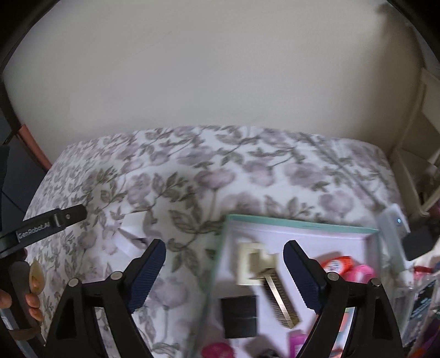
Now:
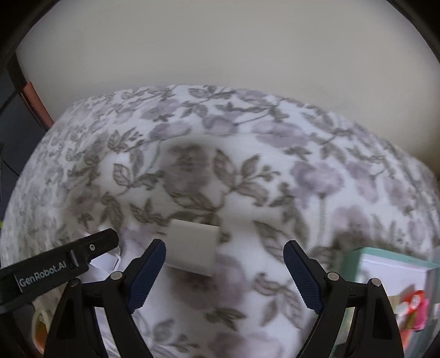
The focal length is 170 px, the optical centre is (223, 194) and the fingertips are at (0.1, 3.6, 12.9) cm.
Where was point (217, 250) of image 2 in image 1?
[150, 227]
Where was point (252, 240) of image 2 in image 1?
[168, 220]
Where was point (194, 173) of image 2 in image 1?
[142, 189]
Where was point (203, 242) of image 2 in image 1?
[139, 222]
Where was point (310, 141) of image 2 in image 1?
[216, 155]
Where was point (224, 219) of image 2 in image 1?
[154, 211]
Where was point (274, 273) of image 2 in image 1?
[180, 238]
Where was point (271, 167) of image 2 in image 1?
[183, 178]
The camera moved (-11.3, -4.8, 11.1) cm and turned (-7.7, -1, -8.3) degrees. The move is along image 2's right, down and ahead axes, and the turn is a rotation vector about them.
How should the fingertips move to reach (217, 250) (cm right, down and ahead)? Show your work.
Match in image 1: (150, 227)
Lens distortion: too large to triangulate
Depth: about 14.9 cm
Right of the camera: about -0.5 cm
Down from the camera: about 5.1 cm
From the fingertips = (right, down, depth) - fingertips = (-0.5, 5.1, 14.9) - (0.1, 3.6, 12.9) = (-0.6, 1.5, 2.0) cm
Between the fingers? no
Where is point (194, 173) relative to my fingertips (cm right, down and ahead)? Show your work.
Match in image 1: (142, 189)
Lens distortion: too large to triangulate
Depth: about 18.8 cm
Right of the camera = (x - centre x) * depth / focal length = (194 - 223) * 18.8 / 170 = -3.2 cm
Down from the camera = (y - centre y) * depth / focal length = (173 - 194) * 18.8 / 170 = -2.3 cm
From the fingertips = (right, down, depth) - fingertips = (-3.2, -2.3, 18.8) - (0.1, 3.6, 12.9) = (-3.3, -5.9, 5.9) cm
Between the fingers? no
